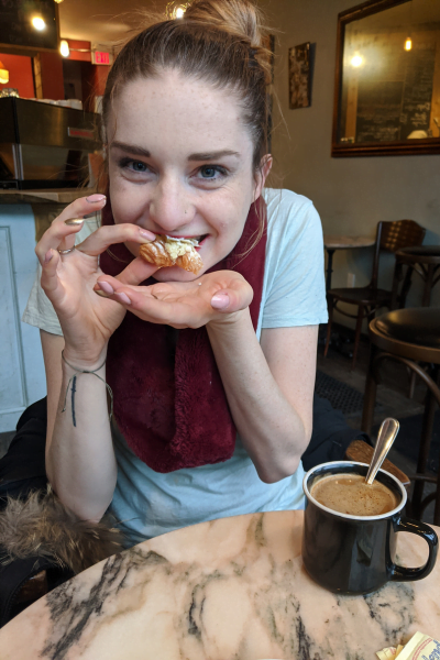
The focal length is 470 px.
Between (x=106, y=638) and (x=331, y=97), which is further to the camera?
(x=331, y=97)

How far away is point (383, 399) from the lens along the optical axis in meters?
3.11

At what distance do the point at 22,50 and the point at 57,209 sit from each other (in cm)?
183

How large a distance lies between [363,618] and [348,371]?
3230mm

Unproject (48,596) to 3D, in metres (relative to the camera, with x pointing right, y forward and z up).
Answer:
(-0.19, 0.53, -0.30)

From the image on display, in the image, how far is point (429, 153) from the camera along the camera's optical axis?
3479 mm

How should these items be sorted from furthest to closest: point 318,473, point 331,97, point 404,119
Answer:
point 331,97
point 404,119
point 318,473

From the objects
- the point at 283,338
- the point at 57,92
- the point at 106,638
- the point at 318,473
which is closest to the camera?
the point at 106,638

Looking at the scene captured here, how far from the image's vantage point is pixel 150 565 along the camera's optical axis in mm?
576

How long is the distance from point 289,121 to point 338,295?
2441 millimetres

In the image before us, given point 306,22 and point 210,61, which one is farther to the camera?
point 306,22

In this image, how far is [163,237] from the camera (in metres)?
0.78

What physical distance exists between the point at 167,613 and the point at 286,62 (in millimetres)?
5692

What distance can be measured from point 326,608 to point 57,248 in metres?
0.60

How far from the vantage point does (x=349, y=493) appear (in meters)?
0.58

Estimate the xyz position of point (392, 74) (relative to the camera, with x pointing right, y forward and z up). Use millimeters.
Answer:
(1345, 3711, 1999)

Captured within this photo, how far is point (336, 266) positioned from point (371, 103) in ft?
4.83

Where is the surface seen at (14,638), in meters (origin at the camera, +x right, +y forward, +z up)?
(-0.21, 0.48, -0.31)

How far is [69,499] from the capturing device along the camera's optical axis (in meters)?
0.89

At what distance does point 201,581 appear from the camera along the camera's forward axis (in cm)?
56

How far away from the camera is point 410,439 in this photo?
8.52ft

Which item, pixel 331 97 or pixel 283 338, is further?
pixel 331 97

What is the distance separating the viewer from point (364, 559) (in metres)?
0.52
